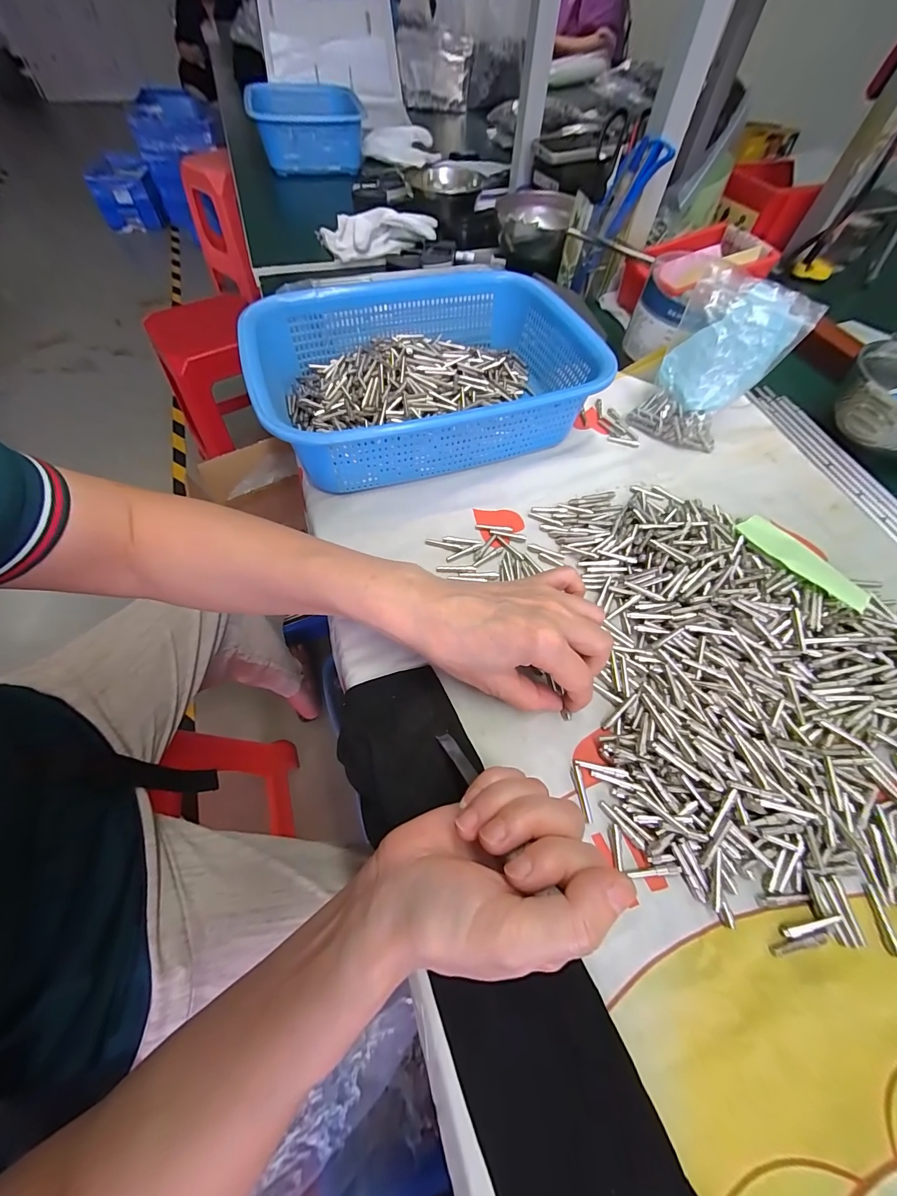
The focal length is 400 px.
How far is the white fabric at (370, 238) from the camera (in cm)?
56.2
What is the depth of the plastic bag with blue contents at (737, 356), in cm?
35.3
